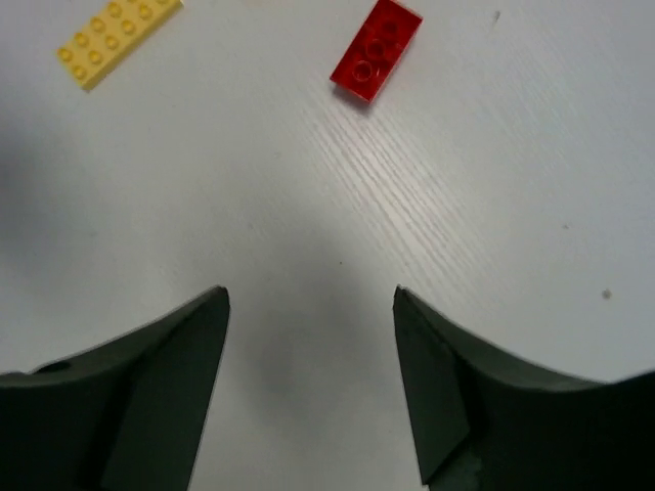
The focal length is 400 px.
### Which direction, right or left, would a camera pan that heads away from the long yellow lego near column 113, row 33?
Right.

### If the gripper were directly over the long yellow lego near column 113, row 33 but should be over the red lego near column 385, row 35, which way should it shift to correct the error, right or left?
Right.

